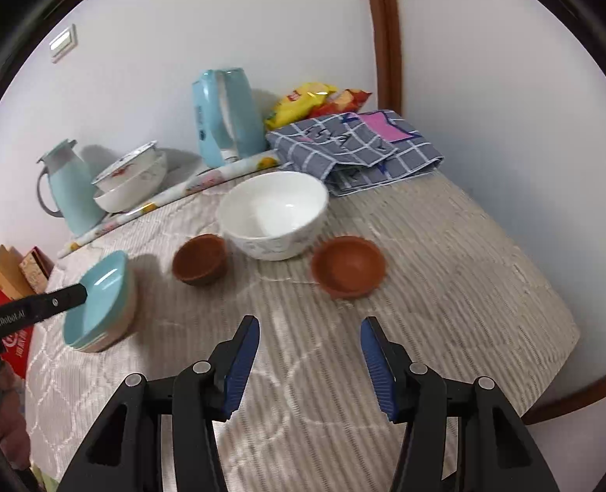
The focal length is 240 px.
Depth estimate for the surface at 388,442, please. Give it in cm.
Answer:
13.1 centimetres
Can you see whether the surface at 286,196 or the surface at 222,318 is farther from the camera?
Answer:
The surface at 286,196
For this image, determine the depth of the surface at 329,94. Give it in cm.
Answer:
44.0 centimetres
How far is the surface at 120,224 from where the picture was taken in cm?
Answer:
39.2 centimetres
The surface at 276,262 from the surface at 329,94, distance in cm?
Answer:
39.3 centimetres
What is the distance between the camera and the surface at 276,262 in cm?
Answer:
27.3 centimetres
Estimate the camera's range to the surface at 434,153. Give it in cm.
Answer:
35.1 centimetres
